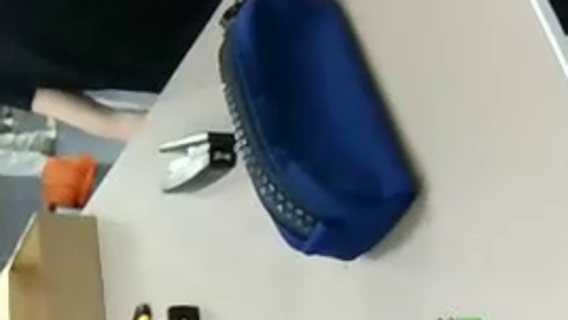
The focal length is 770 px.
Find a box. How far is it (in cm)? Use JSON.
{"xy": [66, 293], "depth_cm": 99.3}
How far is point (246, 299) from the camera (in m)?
0.670
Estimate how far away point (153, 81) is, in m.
0.953
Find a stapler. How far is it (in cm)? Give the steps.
Location: (202, 157)
Opposite edges: (195, 133), (202, 188)
Apparent span = sqrt((202 - 195)**2 + (188 - 133)**2) = 55 px
Physical span ~ 5.6 cm
Distance = focal length * physical span / apparent span = 770 * 5.6 / 55 = 78.4 cm
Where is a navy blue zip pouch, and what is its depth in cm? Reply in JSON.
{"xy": [329, 168], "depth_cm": 48.1}
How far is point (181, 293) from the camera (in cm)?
79.8
